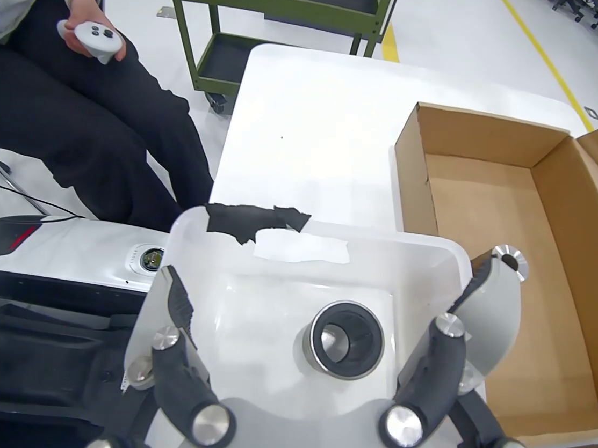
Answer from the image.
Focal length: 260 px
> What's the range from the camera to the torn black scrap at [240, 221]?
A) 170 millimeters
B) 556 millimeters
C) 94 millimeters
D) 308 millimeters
A
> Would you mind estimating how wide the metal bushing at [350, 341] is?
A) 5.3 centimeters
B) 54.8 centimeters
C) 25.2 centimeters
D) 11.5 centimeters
A
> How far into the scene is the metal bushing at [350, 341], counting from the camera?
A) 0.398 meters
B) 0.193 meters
B
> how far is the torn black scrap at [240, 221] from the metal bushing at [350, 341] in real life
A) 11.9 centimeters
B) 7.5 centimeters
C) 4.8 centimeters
A
